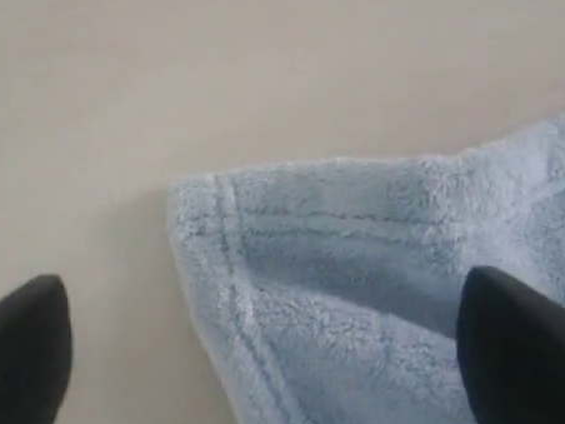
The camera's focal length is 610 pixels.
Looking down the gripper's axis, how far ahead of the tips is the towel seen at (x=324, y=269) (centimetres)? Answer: 7.3 cm
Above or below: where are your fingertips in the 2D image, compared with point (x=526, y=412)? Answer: Above
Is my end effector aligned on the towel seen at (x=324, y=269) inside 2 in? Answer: Yes
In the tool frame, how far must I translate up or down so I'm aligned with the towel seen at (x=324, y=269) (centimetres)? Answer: Down 2.4 cm
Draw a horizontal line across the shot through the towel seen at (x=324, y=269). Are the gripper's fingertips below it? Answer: Yes
